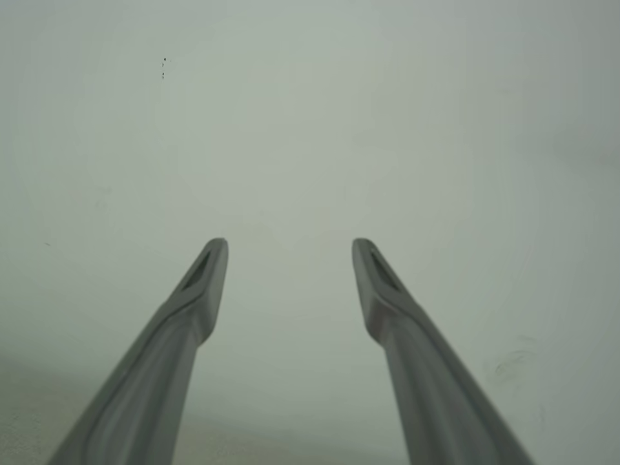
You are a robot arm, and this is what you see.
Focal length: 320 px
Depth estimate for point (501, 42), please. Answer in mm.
I'd say 467 millimeters.
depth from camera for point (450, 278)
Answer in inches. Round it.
Maybe 20 inches.
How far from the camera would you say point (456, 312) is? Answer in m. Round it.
Approximately 0.51 meters.
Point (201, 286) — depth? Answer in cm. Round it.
Roughly 8 centimeters.
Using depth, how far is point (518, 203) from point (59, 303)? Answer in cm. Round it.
Close to 82 centimeters.
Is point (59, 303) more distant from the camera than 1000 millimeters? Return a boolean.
False
